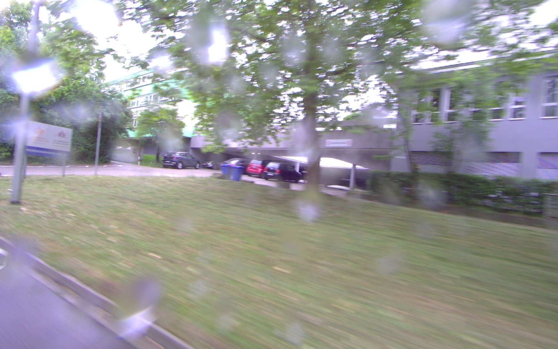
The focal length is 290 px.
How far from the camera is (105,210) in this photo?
22.1 ft

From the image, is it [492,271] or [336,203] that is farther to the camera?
[336,203]

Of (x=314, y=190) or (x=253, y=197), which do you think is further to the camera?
(x=314, y=190)

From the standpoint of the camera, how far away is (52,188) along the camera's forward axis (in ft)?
30.3

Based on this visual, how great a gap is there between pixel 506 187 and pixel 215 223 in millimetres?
13081

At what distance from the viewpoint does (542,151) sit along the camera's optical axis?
13.9m

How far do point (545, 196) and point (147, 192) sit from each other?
1597 centimetres

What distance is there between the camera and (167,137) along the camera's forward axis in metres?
27.5

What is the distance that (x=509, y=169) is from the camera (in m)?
14.7

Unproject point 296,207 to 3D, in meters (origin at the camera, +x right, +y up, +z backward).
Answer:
(0.51, -0.79, -9.29)

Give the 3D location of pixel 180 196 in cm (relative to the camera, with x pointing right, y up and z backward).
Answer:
(-343, -45, -987)

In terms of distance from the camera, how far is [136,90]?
10.3 meters

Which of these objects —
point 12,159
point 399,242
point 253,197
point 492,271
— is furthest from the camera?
point 12,159

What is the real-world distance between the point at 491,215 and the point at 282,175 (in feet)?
44.2

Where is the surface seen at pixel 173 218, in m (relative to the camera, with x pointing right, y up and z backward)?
(-2.47, -0.81, -6.65)

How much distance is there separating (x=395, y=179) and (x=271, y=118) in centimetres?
734

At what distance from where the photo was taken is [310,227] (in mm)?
6778

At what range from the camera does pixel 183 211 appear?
735cm

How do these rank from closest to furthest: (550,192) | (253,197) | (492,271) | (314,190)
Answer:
(492,271) < (253,197) < (314,190) < (550,192)

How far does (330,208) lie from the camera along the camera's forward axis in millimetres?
9315

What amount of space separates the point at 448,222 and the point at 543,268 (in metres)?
3.46

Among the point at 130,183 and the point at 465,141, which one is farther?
the point at 465,141

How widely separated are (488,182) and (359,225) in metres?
9.42
